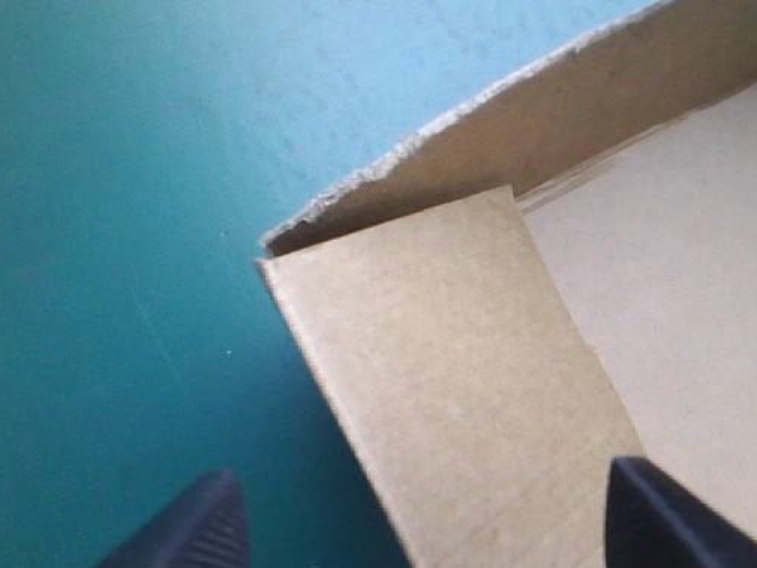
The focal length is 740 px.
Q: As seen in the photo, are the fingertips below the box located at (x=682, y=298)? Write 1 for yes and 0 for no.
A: 1
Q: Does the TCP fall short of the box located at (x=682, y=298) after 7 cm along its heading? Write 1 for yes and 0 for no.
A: 1
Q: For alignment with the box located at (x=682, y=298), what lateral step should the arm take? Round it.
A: Right 0.10 m
